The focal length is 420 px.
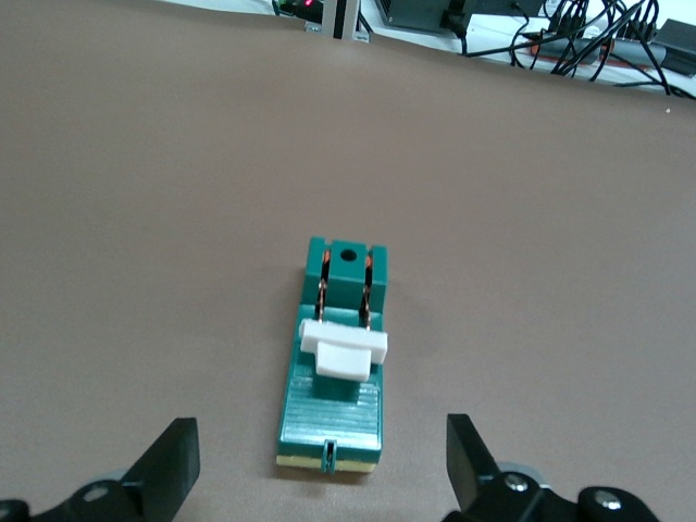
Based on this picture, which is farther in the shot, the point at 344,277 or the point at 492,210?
the point at 492,210

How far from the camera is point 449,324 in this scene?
9.81 inches

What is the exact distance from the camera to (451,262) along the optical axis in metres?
0.284

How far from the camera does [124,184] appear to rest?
28.6 cm

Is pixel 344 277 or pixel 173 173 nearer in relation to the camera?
pixel 344 277

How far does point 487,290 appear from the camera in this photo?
0.272 m

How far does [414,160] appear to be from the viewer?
0.359 metres

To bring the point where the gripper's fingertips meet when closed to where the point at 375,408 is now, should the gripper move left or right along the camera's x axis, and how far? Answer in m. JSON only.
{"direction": "right", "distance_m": 0.020}

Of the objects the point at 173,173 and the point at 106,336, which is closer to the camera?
the point at 106,336

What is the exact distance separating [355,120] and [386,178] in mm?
87

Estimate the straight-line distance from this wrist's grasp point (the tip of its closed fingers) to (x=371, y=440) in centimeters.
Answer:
2.0

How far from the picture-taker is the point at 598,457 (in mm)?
208

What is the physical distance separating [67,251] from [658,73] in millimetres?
753

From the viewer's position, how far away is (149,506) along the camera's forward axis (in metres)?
0.114

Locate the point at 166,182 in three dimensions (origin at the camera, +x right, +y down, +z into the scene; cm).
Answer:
(-12.9, -5.9, 29.4)

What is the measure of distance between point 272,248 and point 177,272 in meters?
0.058

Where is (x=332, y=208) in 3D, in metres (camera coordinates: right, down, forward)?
(-0.014, -0.041, 0.302)

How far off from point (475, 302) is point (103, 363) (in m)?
0.208

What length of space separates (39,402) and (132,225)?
0.378 ft

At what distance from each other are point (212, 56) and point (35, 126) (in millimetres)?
188

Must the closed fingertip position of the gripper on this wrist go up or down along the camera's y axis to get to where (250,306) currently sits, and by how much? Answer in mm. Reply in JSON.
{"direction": "up", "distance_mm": 40}

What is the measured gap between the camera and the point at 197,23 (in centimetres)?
47.7

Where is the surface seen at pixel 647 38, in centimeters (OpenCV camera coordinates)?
(42.7, -32.8, 60.4)

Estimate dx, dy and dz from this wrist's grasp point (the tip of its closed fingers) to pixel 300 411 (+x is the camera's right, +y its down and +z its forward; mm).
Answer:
(-10, -3, 6)

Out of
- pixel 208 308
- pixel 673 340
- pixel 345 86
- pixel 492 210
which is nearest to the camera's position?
pixel 208 308

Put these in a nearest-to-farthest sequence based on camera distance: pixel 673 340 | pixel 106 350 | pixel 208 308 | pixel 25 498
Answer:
pixel 25 498 < pixel 106 350 < pixel 208 308 < pixel 673 340

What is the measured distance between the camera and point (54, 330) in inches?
8.25
